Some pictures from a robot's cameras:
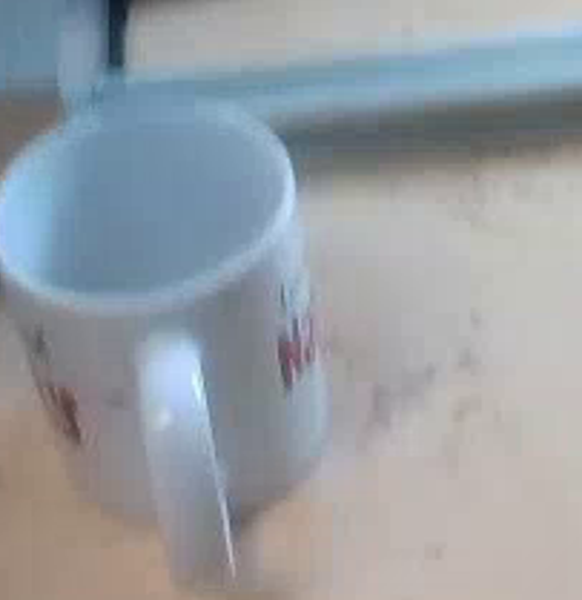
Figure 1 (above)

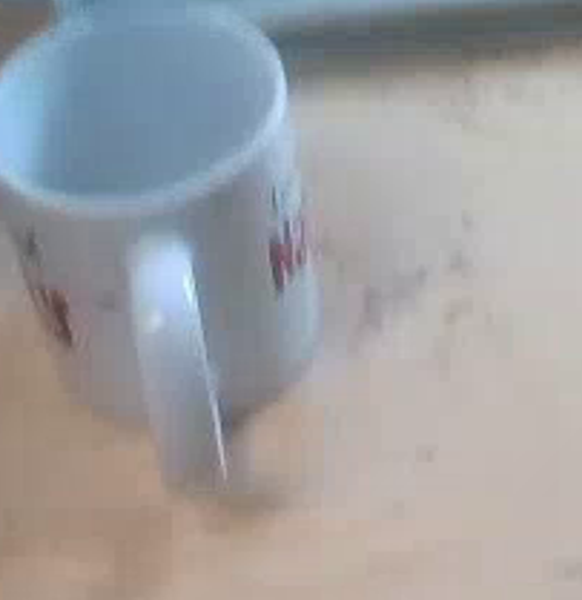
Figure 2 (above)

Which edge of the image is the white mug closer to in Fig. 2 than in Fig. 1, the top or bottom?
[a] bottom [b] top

b

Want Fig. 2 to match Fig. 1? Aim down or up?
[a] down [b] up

b

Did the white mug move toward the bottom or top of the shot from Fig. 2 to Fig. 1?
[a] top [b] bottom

b

